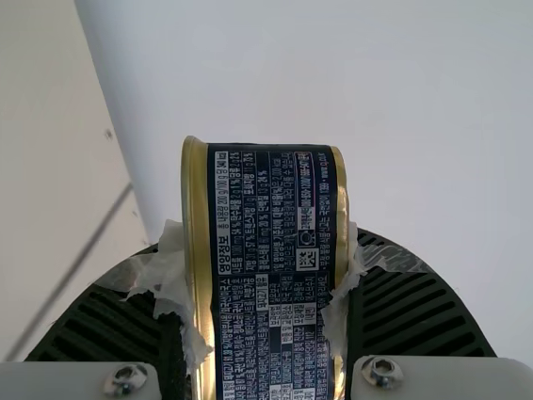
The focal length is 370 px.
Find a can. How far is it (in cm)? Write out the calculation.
Pixel: (266, 206)
Edges: (187, 281), (340, 281)
Apparent size = 340 - 187 = 153 px
Real size ≈ 4.3 cm
Depth = focal length × real size / apparent size = 370 × 4.3 / 153 = 10.4 cm
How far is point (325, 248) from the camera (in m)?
0.104
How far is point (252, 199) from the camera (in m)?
0.100
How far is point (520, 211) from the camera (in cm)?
63.4
